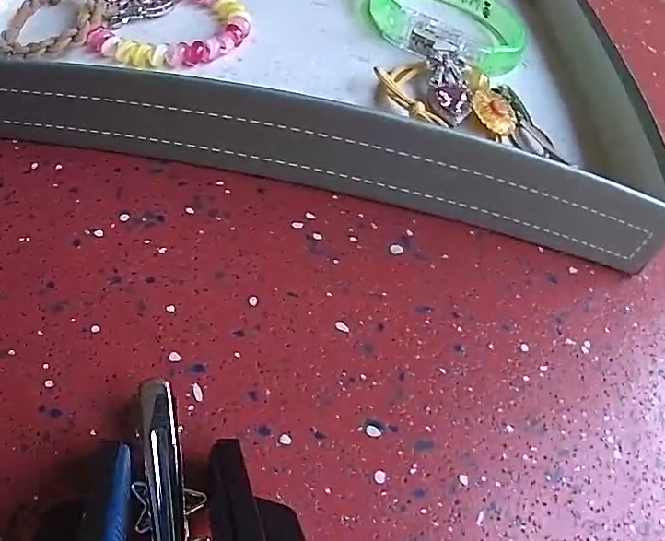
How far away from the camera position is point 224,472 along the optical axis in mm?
98

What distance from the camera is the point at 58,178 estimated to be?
0.163 meters

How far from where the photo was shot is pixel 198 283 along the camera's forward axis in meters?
0.152

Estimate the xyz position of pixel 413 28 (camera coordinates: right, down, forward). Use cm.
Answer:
(3.9, -10.1, 22.5)

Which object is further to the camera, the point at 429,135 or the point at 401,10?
the point at 401,10

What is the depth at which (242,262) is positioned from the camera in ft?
0.523

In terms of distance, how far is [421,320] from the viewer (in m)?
0.162

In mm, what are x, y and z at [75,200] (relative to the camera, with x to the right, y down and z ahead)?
(-77, -23, 160)

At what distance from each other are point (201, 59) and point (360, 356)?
4.87 inches

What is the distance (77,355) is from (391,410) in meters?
0.083

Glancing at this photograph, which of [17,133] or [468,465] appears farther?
[17,133]

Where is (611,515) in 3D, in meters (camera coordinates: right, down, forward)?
(0.088, 0.067, 0.142)

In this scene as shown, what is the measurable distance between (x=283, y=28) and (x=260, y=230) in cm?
10.7

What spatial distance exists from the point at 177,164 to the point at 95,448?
95mm

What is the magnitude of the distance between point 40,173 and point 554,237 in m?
0.171

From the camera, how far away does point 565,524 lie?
0.138 meters

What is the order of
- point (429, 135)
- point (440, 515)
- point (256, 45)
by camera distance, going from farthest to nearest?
point (256, 45), point (429, 135), point (440, 515)

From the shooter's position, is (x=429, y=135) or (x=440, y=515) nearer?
(x=440, y=515)

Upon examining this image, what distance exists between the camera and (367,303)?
0.161m

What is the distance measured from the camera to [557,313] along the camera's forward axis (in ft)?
0.578

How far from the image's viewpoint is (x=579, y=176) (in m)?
0.160

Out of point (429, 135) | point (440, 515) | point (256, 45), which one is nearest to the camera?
point (440, 515)

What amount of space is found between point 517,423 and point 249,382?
0.252 ft
